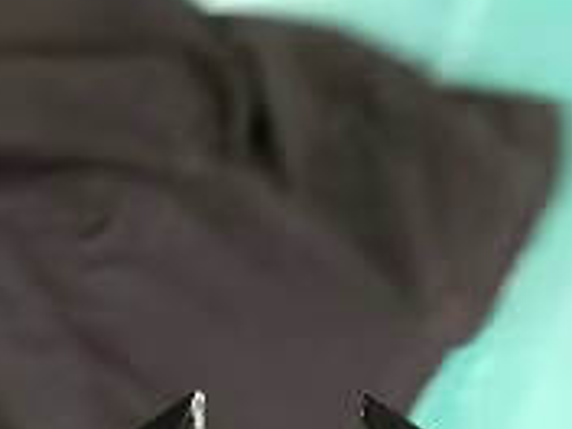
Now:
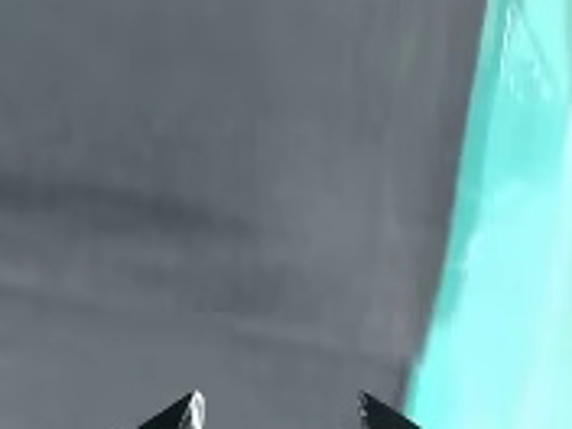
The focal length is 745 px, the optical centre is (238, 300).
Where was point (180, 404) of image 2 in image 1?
on the gripper
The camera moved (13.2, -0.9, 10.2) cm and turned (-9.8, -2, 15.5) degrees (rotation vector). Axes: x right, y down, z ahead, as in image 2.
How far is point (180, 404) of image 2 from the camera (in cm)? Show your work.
Same point in image 1: it moves with the camera, so can't triangulate
Depth ≈ 16.0 cm
